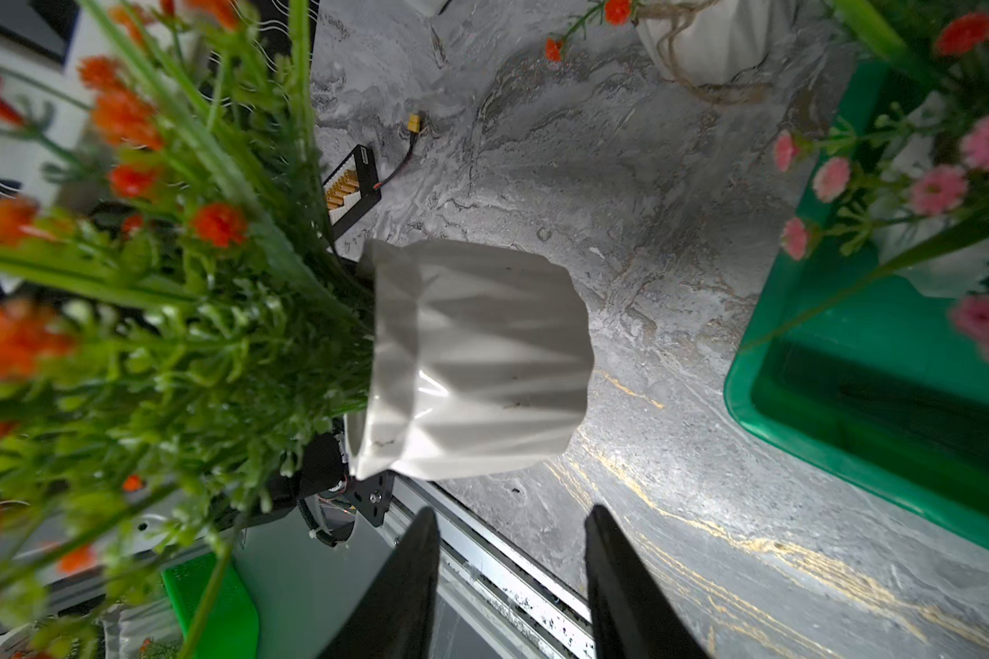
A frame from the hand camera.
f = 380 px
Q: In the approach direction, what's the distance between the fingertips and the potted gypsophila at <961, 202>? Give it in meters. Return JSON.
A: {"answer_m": 0.026}
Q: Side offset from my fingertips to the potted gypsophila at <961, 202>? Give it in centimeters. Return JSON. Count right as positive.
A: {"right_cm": 10.0}
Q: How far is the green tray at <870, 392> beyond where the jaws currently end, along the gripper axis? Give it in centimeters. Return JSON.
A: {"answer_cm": 9.9}
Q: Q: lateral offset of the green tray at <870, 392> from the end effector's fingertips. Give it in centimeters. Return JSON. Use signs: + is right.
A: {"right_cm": 18.5}
